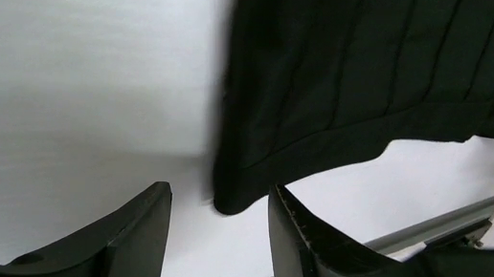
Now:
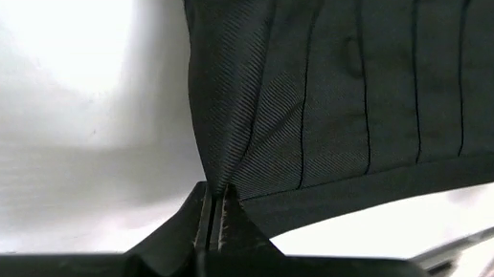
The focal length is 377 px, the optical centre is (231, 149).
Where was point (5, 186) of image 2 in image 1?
[63, 43]
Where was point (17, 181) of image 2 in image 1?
[79, 37]
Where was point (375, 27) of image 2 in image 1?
out of view
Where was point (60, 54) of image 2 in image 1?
out of view
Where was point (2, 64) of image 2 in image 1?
out of view
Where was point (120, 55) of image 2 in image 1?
out of view
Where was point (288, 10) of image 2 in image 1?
out of view
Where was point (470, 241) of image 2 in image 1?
out of view
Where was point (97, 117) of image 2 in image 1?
out of view
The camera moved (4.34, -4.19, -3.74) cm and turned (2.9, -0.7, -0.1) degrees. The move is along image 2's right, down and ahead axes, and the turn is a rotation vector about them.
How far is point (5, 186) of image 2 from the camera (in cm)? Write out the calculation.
Same point in image 1: (63, 43)
Lens distortion: small
Corrected for the turn = (63, 43) rotated by (-2.9, 0.7, 0.1) degrees = (71, 64)
Disparity in y = 64 − 186 = -122 px
Pixels from centre = 64 − 149 = -85 px
Depth = (focal length × move down − pixels from centre × move ahead) / disparity = (377 × (-4.19) − (-85) × (-3.74)) / (-122) = (-1579.63 − 317.9) / (-122) = -1897.53 / (-122) = 15.6 cm
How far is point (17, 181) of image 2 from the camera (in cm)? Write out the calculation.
Same point in image 1: (79, 37)
Lens distortion: small
Corrected for the turn = (79, 37) rotated by (-2.9, 0.7, 0.1) degrees = (87, 58)
Disparity in y = 58 − 181 = -123 px
Pixels from centre = 58 − 149 = -91 px
Depth = (focal length × move down − pixels from centre × move ahead) / disparity = (377 × (-4.19) − (-91) × (-3.74)) / (-123) = (-1579.63 − 340.34) / (-123) = -1919.97 / (-123) = 15.6 cm
